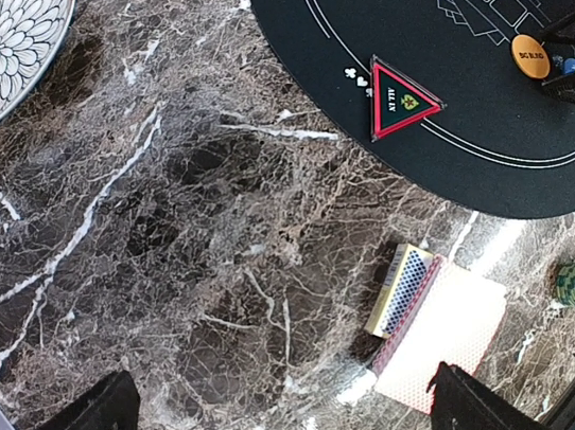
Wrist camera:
Query: Which direction, left or right in the image, do you nudge the black disc at (x=508, y=151) to move it farther from the red-edged triangular marker at (x=402, y=102)?
Result: right
Query: If a hand at the photo's centre reaches for the black disc at (x=508, y=151), does it go right or left?
Result: right
Query: If you reflected this image in a mirror held along its side edge, would the reflection show the orange BIG BLIND button at (x=532, y=57) to the right or left of the red-edged triangular marker at (x=402, y=102)?
Result: left
